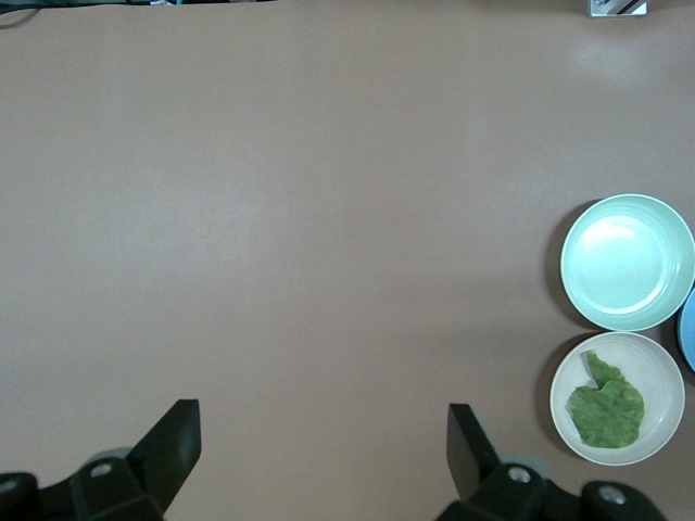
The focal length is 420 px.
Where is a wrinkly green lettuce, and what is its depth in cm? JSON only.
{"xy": [606, 411], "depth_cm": 60.7}
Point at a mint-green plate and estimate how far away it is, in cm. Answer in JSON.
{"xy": [628, 250], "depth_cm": 61.4}
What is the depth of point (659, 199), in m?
0.621
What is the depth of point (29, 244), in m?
0.601
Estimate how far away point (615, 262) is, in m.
0.614
